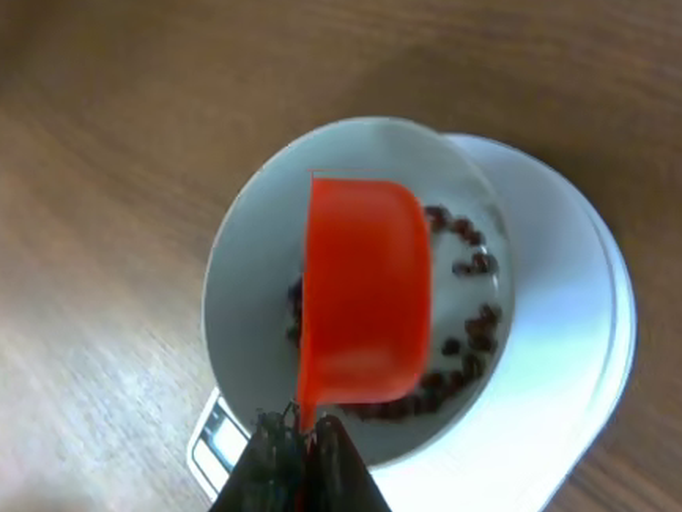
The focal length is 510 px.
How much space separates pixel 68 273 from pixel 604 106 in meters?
0.394

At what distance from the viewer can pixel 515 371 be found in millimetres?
182

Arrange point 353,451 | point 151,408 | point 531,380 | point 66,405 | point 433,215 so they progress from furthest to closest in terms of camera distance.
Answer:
point 66,405 → point 151,408 → point 433,215 → point 531,380 → point 353,451

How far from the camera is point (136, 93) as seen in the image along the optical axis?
41.9 cm

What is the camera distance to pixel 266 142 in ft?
1.073

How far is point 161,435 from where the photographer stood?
0.314 metres

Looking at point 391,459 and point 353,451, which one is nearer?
point 353,451

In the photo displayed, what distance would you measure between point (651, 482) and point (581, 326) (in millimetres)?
65

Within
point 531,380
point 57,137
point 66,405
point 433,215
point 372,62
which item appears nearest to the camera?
point 531,380

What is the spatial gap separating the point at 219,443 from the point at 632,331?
199mm

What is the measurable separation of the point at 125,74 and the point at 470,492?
419 mm

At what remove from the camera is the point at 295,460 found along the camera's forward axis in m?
0.074

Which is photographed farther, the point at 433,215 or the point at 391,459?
the point at 433,215

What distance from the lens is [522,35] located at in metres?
0.254

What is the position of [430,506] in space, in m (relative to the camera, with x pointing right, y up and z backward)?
(0.035, -0.097, -0.201)

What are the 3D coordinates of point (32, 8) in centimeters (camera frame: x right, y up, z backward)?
(-36.8, 29.5, -57.9)

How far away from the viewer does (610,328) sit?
17.5 cm

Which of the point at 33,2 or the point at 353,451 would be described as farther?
the point at 33,2

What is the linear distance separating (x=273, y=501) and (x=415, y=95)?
0.817 ft

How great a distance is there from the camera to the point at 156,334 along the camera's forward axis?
0.338m

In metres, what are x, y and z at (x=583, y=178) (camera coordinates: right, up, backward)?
(0.103, 0.033, -0.224)

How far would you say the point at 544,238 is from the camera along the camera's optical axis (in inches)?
7.35

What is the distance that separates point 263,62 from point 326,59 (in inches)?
2.10
